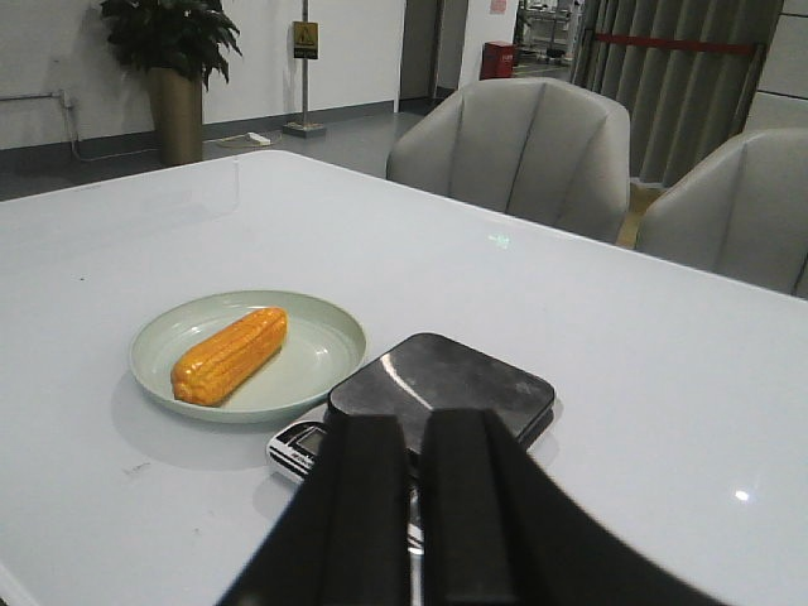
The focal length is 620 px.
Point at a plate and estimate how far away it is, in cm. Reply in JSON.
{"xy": [321, 354], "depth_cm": 56.6}
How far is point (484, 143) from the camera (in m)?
1.268
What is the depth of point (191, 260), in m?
0.741
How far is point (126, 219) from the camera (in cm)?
84.0
